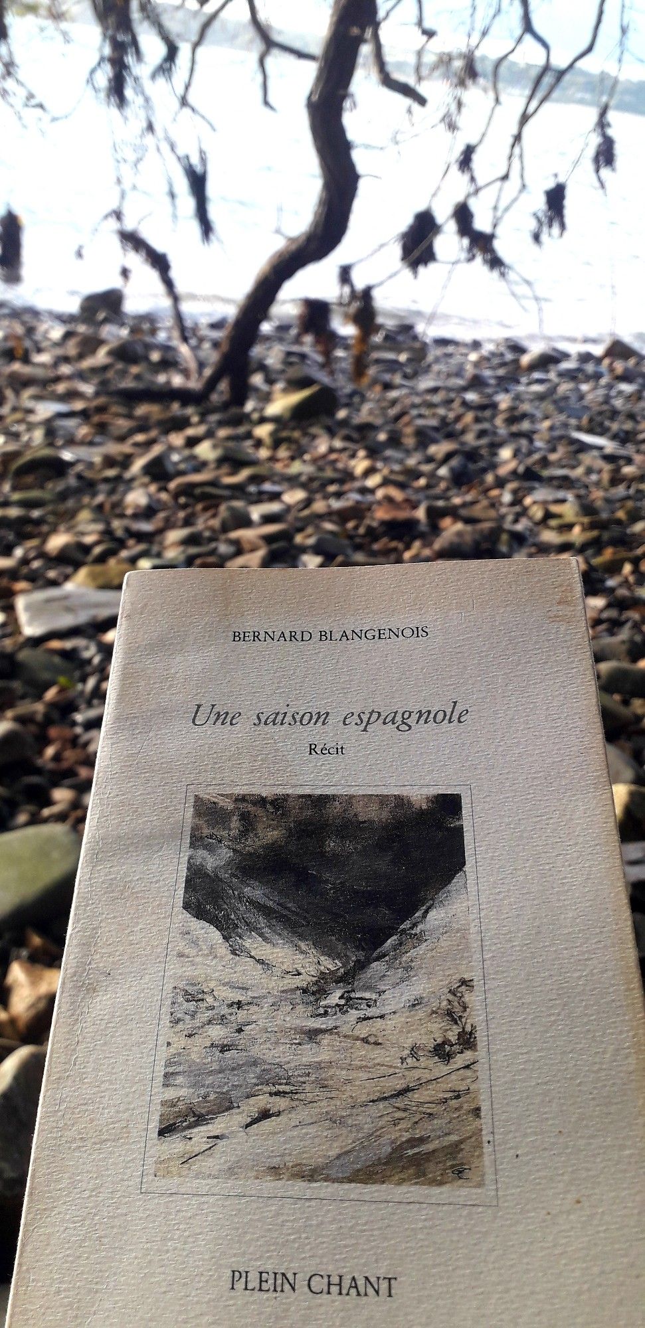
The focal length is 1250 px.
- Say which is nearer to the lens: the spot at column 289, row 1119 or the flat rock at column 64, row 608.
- The spot at column 289, row 1119, by the look of it.
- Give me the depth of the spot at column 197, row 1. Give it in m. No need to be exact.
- Around 1.45 m.
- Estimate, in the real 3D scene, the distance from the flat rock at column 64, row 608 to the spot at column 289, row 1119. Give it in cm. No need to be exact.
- Roughly 72 cm in a straight line.
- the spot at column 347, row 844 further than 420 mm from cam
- yep
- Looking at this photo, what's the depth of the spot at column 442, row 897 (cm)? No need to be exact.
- About 68 cm.
